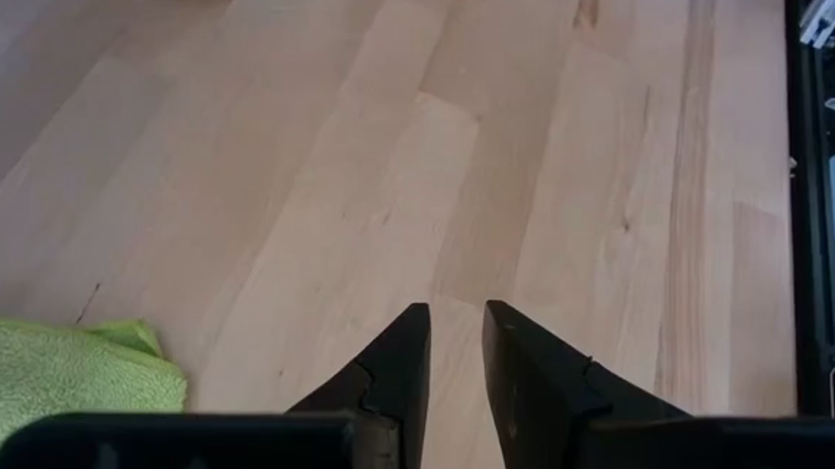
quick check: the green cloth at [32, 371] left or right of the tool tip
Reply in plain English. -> Aligning the TCP with the green cloth requires a shift to the left.
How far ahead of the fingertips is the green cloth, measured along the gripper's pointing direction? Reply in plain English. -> The green cloth lies ahead of the gripper tips, along the gripper axis, by 6 cm.
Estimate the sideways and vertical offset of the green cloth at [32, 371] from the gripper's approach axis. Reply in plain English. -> The alignment correction needed for the green cloth at [32, 371] in the gripper frame is 17 cm left and 6 cm down.
